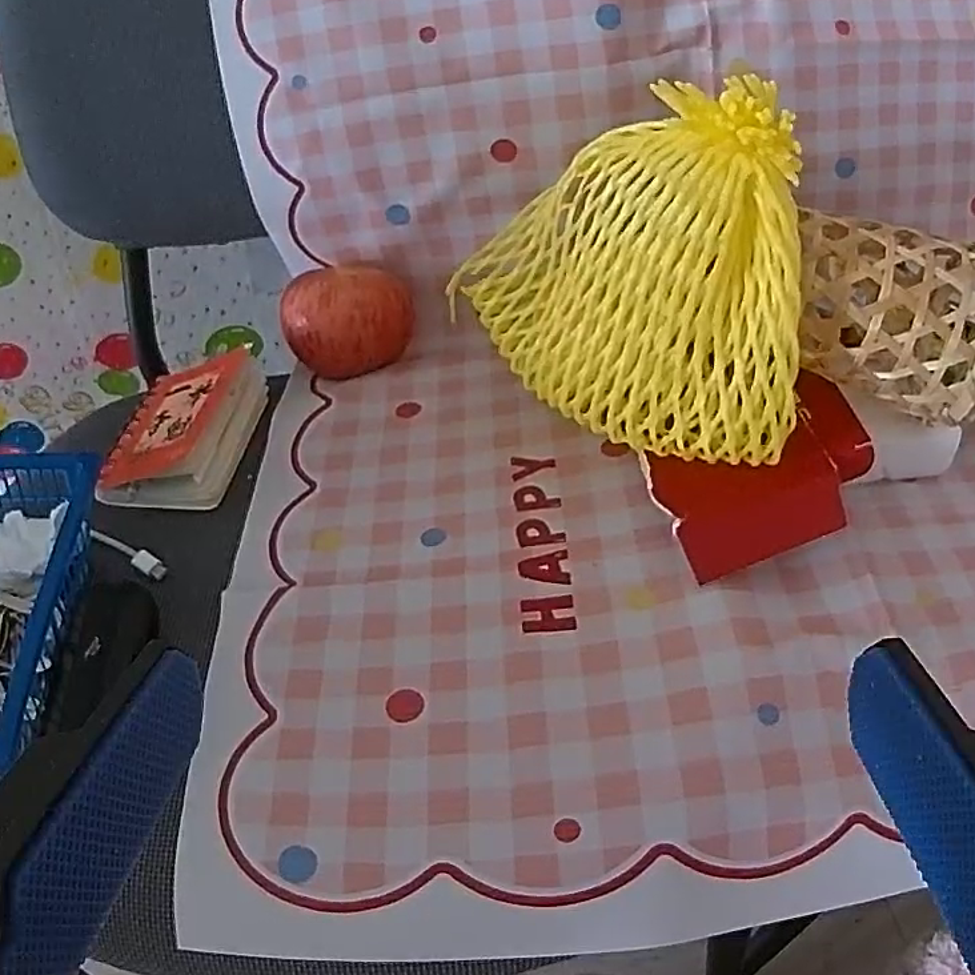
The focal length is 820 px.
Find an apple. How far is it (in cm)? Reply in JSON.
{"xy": [349, 321], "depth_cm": 47.4}
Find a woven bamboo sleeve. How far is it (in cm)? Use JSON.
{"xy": [909, 317], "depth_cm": 31.3}
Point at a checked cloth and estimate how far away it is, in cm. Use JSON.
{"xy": [622, 690], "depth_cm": 30.0}
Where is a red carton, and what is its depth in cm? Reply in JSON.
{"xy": [749, 510], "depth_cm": 32.6}
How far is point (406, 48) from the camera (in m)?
0.421
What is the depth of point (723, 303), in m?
0.313
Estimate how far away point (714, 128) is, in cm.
27.8
